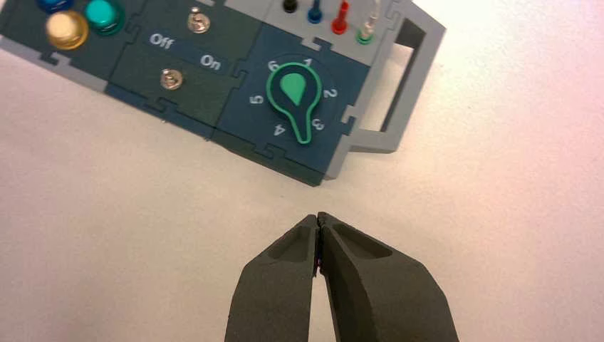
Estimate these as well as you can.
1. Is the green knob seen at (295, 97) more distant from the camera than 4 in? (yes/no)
Yes.
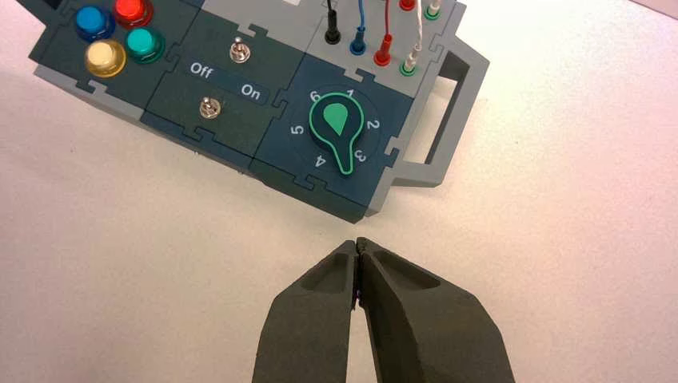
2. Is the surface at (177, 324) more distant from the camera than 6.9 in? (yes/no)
Yes.
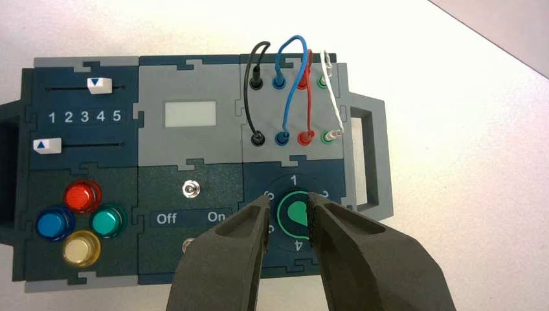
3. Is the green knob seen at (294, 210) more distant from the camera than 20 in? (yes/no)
No.
